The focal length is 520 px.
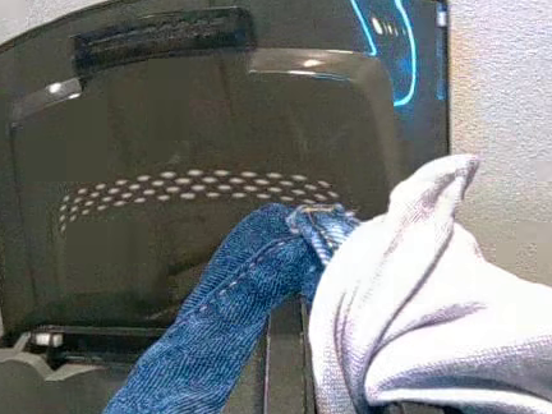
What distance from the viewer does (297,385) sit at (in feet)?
0.243

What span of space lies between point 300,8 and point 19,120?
0.272m

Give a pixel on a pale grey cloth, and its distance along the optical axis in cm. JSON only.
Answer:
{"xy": [463, 320], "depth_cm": 7.7}

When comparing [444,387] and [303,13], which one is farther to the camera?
[303,13]

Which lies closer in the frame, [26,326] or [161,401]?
[161,401]

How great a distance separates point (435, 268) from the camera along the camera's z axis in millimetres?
85

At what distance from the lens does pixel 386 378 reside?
0.247 ft

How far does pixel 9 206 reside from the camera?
19.21 inches

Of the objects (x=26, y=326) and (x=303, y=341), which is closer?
(x=303, y=341)

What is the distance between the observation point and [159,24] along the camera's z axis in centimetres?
41.0

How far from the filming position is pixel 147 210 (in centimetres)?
45.6

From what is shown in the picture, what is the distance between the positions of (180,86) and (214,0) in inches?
2.70

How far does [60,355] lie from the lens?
1.587ft

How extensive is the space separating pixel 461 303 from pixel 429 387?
1.4cm

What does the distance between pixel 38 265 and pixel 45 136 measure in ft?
0.414

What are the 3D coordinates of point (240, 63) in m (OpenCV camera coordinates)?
(-0.026, -0.108, 0.397)

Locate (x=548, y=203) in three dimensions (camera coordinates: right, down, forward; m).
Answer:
(0.261, -0.003, 0.496)

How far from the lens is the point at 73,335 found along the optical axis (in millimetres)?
485
